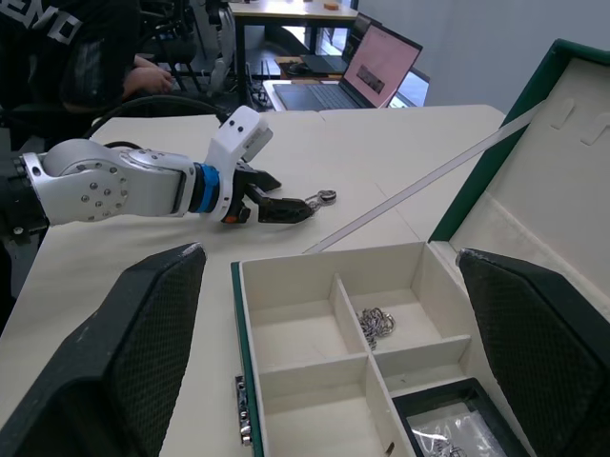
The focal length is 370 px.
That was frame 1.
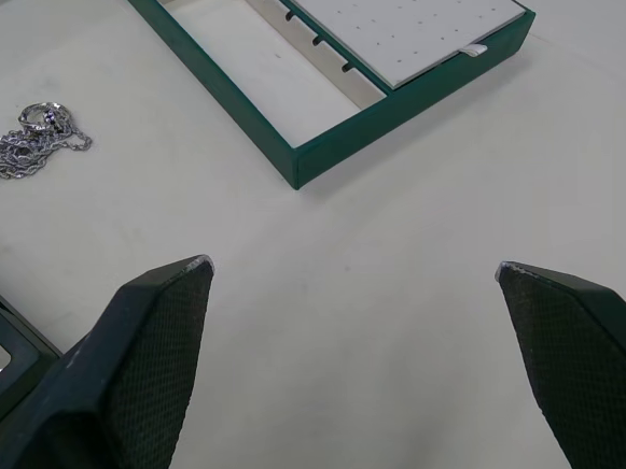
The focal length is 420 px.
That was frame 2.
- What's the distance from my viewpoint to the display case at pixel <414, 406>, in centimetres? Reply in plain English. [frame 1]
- The range from the camera to the display case at pixel <414, 406> is 24.4cm.
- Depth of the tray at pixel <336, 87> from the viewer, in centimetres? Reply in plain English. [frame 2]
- From the lens, the tray at pixel <336, 87> is about 20.7cm away.
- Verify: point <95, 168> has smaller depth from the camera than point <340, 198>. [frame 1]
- yes
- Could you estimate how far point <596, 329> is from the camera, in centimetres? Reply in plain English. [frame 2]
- The camera sees point <596, 329> at a depth of 6.6cm.
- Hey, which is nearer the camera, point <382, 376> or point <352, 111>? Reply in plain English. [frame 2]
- Comparing point <382, 376> and point <352, 111>, the smaller distance from the camera belongs to point <382, 376>.
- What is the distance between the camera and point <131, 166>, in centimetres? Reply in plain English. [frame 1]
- Looking through the camera, point <131, 166> is about 31.1cm away.
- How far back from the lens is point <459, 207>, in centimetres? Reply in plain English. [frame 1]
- The distance between the camera and point <459, 207> comes out to 30.5cm.
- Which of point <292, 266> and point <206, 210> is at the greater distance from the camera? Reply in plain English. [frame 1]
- For point <292, 266> versus point <206, 210>, the deeper object is point <206, 210>.
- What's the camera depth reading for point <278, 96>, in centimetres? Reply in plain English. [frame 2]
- From the lens, point <278, 96> is about 20.5cm away.
